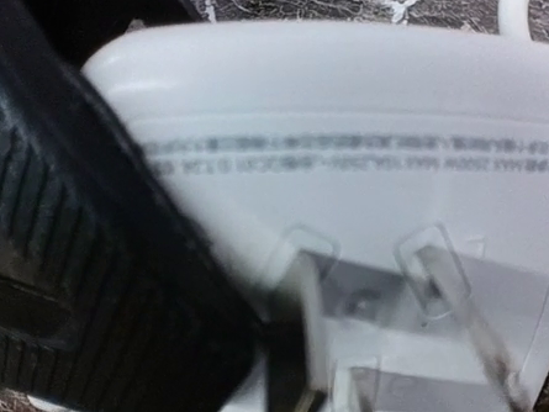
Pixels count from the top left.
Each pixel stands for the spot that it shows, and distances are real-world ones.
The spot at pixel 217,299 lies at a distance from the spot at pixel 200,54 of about 2 cm.
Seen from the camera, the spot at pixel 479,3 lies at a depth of 20 cm.
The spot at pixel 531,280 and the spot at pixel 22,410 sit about 26 cm from each other.
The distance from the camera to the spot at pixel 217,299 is 3 cm.
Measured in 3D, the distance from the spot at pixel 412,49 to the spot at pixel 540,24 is 21 cm.
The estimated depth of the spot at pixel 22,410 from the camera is 19 cm.
